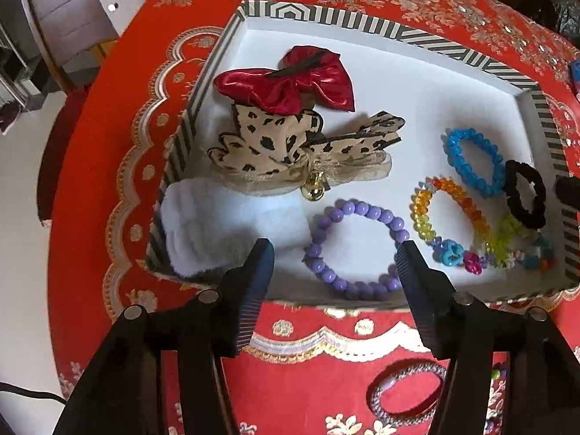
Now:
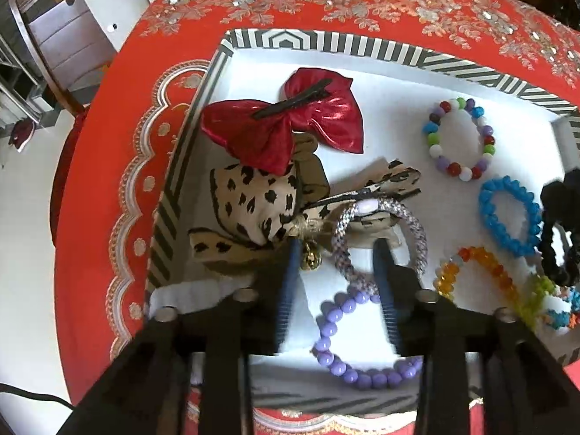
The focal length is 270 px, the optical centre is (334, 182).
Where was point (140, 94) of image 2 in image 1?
[154, 52]
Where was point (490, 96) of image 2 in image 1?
[458, 68]
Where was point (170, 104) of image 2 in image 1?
[185, 59]
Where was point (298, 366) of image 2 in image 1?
[291, 272]
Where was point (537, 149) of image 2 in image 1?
[501, 114]
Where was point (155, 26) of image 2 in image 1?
out of view
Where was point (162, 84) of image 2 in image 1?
[177, 44]
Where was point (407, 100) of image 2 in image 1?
[386, 65]
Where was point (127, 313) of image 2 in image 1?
[128, 236]
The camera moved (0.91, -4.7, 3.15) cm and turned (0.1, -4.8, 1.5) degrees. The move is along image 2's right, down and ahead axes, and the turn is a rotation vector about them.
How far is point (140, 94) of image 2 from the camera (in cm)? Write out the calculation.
Same point in image 1: (154, 52)
Lens distortion: too large to triangulate
Estimated depth ≈ 18.3 cm
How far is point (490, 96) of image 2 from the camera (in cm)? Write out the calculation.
Same point in image 1: (458, 68)
Lens distortion: too large to triangulate
Estimated depth ≈ 20.0 cm
